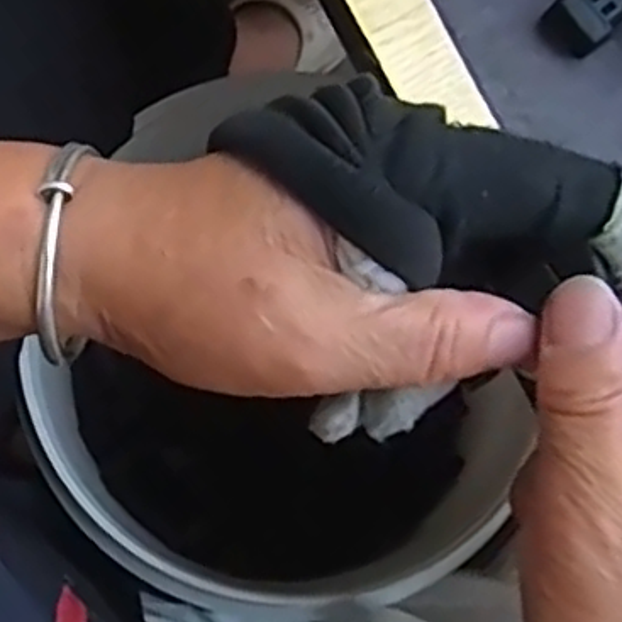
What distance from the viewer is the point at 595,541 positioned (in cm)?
21.1

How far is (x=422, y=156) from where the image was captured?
21.3 cm

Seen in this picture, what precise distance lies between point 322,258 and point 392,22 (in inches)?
5.70

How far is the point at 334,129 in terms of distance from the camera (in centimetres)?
20.9

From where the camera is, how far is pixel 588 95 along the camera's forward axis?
32.9cm

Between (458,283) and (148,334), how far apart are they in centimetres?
7.4

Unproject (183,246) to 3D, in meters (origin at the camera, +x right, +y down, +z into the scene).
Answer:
(-0.029, -0.014, 0.214)

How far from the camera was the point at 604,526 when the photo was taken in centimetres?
21.1

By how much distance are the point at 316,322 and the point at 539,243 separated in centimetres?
5.5

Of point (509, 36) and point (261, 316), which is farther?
point (509, 36)

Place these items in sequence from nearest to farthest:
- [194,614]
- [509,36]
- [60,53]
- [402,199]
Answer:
[402,199] → [509,36] → [60,53] → [194,614]

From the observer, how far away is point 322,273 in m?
0.215

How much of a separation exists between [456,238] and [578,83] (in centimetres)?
13.5

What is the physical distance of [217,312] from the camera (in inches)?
8.39

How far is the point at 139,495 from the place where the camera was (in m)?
0.613

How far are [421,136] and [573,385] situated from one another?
64 mm

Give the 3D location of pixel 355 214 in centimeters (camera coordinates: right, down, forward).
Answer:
(0.9, -2.1, 20.7)

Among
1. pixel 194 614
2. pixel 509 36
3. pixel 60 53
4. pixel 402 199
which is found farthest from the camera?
pixel 194 614

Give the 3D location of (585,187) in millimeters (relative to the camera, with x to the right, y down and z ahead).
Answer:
(61, -28, 220)

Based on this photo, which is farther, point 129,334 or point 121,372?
point 121,372

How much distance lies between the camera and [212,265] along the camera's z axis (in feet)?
0.696

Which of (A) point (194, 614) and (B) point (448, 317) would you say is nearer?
(B) point (448, 317)

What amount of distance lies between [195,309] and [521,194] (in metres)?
0.076
